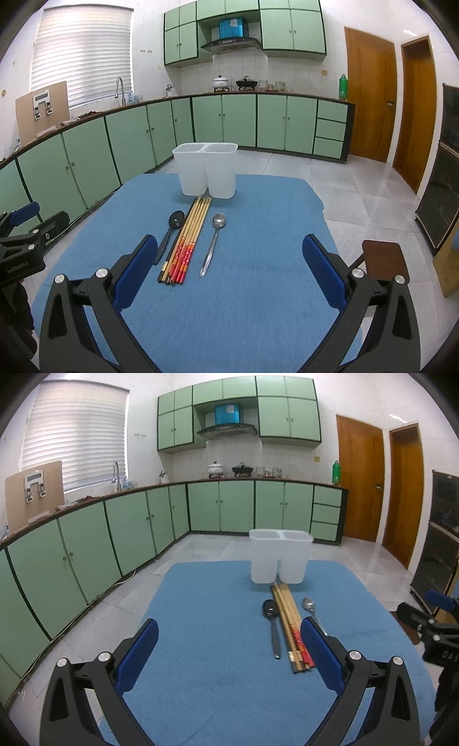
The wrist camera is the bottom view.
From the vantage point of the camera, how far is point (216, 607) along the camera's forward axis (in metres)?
0.36

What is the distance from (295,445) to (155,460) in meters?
2.03

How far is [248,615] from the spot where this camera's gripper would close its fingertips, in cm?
22.1

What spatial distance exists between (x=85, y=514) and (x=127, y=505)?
0.42m

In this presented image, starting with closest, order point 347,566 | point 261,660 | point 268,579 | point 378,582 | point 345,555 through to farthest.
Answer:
point 261,660 < point 268,579 < point 378,582 < point 347,566 < point 345,555

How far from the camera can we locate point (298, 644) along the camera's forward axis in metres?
0.26

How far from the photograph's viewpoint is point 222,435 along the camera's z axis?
6.566ft

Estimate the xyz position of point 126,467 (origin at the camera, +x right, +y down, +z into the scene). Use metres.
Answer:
(-1.269, -1.242, 1.647)

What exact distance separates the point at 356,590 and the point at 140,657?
19.58 inches

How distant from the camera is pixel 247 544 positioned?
203.6 centimetres

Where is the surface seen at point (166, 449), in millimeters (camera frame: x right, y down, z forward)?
(-923, -1764, 2050)

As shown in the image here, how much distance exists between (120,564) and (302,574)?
142.6cm

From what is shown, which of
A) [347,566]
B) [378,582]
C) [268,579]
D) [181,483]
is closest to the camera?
[268,579]

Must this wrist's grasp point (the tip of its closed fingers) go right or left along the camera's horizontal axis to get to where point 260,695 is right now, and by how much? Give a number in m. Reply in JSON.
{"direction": "right", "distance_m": 0.043}

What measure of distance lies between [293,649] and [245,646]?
0.08 m

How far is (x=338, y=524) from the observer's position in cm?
185.3

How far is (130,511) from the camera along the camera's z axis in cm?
130.4

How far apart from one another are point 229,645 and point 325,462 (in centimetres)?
272.0

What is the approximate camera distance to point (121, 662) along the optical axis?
2.43 inches

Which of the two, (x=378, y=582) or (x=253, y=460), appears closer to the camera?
(x=378, y=582)

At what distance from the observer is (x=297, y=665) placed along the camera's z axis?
228 millimetres

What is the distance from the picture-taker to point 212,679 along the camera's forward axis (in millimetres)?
221

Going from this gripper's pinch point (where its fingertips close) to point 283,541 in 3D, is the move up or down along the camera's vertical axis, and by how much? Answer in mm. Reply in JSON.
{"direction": "up", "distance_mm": 93}

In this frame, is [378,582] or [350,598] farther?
[378,582]

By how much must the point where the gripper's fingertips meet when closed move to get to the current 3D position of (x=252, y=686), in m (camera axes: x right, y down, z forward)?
(0.033, 0.133, 0.079)

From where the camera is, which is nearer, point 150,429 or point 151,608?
point 151,608

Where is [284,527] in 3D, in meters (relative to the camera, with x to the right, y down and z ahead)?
(0.688, -0.510, 2.097)
